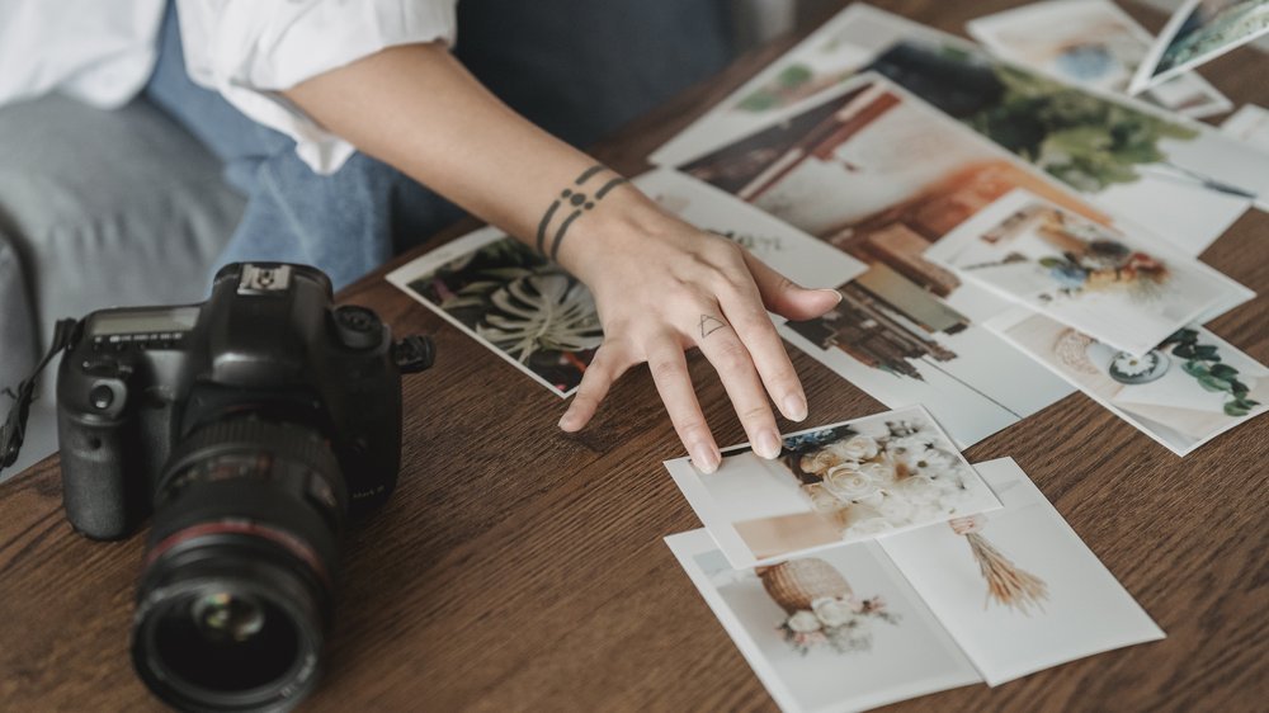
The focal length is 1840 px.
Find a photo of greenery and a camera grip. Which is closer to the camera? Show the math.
Photo of greenery: at (1036, 114), depth ≈ 113.5 cm
Camera grip: at (95, 477), depth ≈ 78.2 cm
Depths: 78.2 < 113.5
Answer: camera grip
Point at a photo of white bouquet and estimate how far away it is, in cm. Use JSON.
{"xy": [833, 487], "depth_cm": 84.4}
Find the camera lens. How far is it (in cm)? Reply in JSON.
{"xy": [239, 569], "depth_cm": 69.5}
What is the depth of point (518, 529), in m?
0.830
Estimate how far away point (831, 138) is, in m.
1.106
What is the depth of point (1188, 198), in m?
1.058
